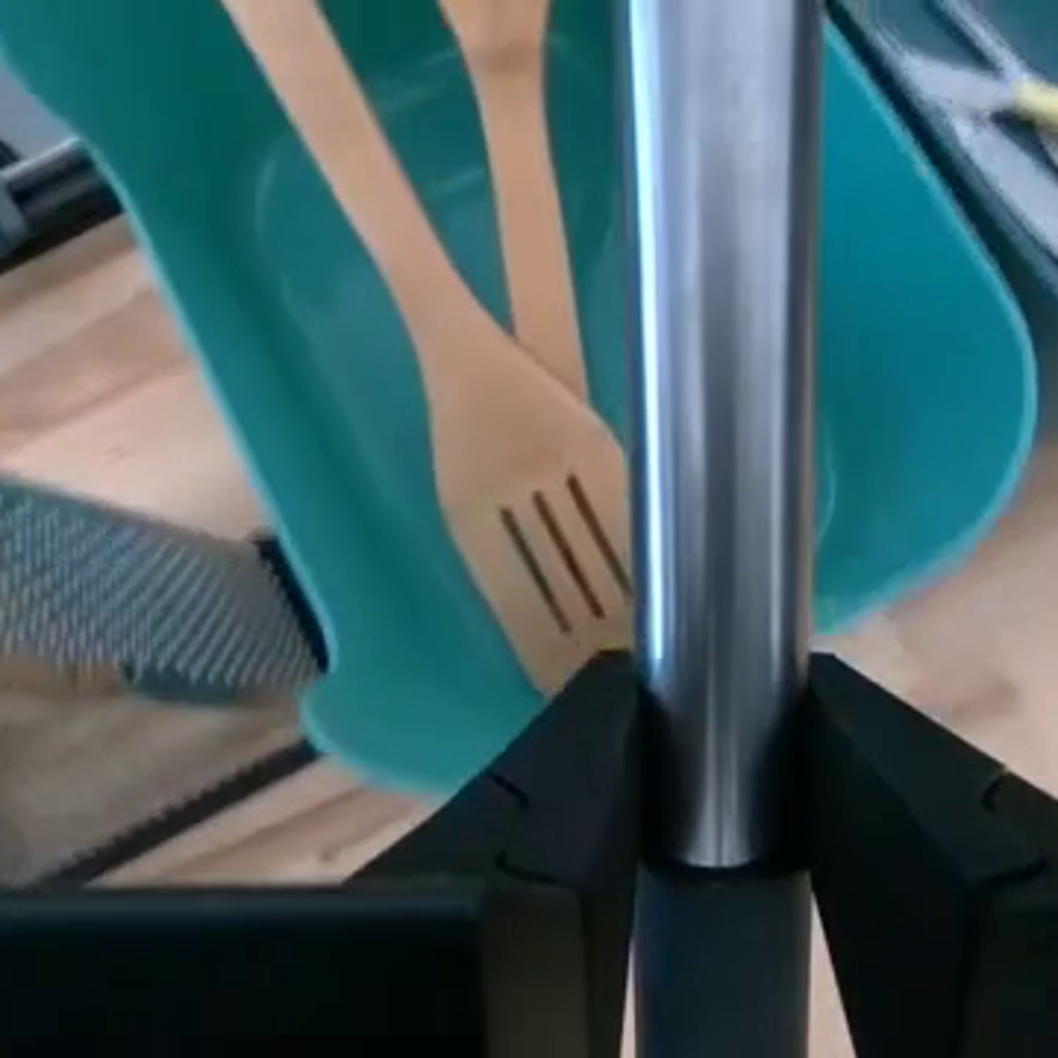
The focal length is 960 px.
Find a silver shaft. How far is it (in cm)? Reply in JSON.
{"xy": [724, 54], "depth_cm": 8.1}
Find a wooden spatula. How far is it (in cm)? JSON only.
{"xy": [527, 456], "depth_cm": 29.2}
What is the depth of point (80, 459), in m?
0.34
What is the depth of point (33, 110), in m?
0.36
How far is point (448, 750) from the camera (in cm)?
21.7
